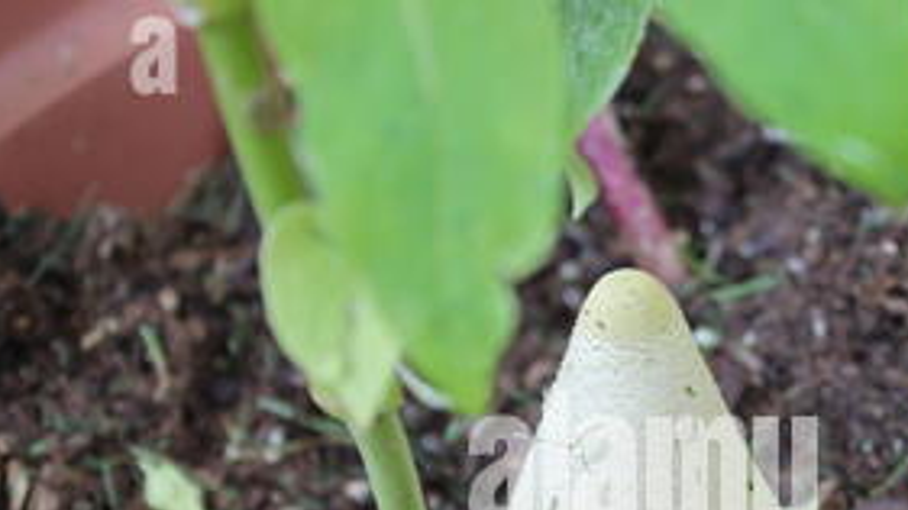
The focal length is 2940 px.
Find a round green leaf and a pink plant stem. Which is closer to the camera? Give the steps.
Round green leaf: at (327, 317), depth ≈ 26.7 cm
Pink plant stem: at (631, 201), depth ≈ 41.3 cm
Comparison: 26.7 < 41.3
Answer: round green leaf
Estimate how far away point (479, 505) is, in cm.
38.6
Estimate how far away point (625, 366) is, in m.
0.327
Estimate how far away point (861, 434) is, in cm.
38.7
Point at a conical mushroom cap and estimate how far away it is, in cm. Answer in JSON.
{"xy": [638, 476], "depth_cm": 33.5}
